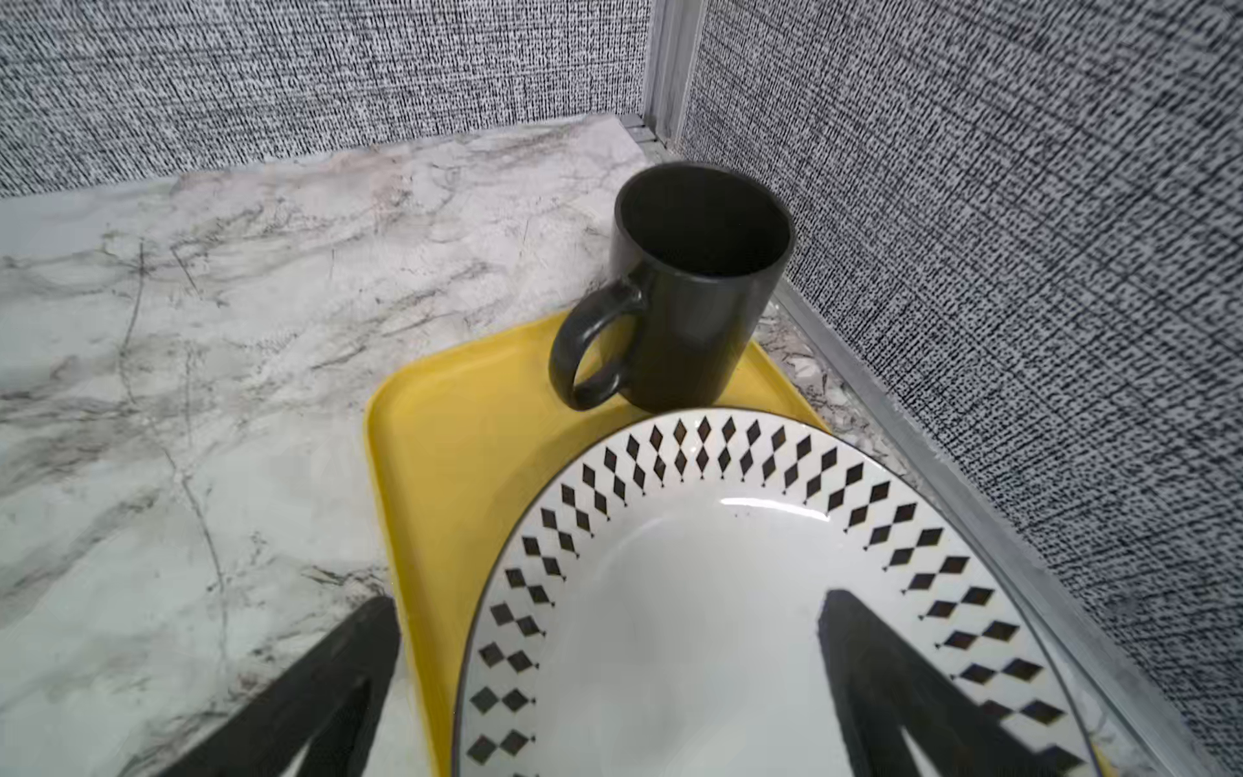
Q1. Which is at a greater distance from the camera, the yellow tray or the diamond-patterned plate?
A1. yellow tray

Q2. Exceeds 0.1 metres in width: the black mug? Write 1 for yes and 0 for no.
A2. 0

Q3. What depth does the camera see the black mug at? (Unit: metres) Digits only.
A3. 0.178

